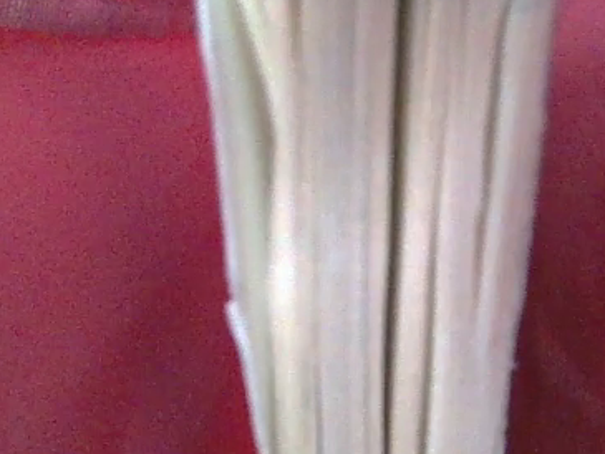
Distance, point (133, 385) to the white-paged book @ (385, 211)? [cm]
approx 10.1cm
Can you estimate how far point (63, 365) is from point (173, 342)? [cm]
That's roughly 2.1cm.
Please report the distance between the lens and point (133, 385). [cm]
That's 13.5cm.
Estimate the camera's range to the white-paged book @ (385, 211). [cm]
4.9cm.
